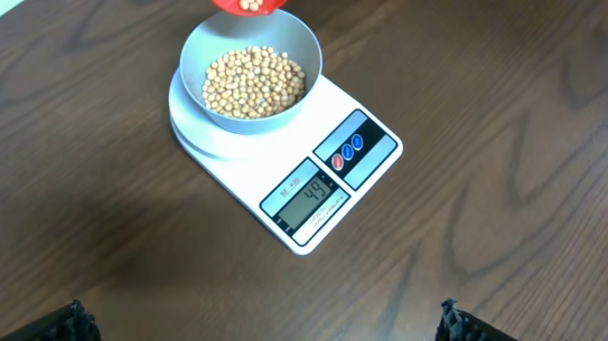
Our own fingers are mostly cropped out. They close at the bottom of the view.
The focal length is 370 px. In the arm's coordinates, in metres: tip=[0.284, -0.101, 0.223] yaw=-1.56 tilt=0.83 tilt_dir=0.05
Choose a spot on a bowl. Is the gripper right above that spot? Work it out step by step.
Bowl: at (226, 32)
Where the gripper would land: (275, 338)
Offset right in the picture ≈ -0.045 m
Offset up in the picture ≈ 0.266 m
Picture right, in the arm's axes = (cos(yaw), sin(yaw)) = (cos(-1.56), sin(-1.56)) = (0.011, -1.000)
Picture up, in the arm's axes = (-sin(yaw), cos(yaw)) = (1.000, 0.011)
Move = offset right × picture right + offset up × picture up = -0.045 × (0.011, -1.000) + 0.266 × (1.000, 0.011) = (0.266, 0.048) m
Goal = tip + move = (0.284, -0.101) + (0.266, 0.048) = (0.550, -0.053) m
Distance to move = √(0.266² + 0.048²) = 0.270 m
Lined up (within 0.02 m)? 0.270 ≥ 0.02, so no
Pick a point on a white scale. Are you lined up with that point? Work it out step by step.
White scale: at (299, 172)
Where the gripper would land: (275, 338)
Offset right in the picture ≈ 0.023 m
Offset up in the picture ≈ 0.146 m
Picture right, in the arm's axes = (cos(yaw), sin(yaw)) = (cos(-1.56), sin(-1.56)) = (0.011, -1.000)
Picture up, in the arm's axes = (-sin(yaw), cos(yaw)) = (1.000, 0.011)
Move = offset right × picture right + offset up × picture up = 0.023 × (0.011, -1.000) + 0.146 × (1.000, 0.011) = (0.146, -0.021) m
Goal = tip + move = (0.284, -0.101) + (0.146, -0.021) = (0.430, -0.122) m
Distance to move = √(0.146² + (-0.021)²) = 0.148 m
Lined up (within 0.02 m)? 0.148 ≥ 0.02, so no
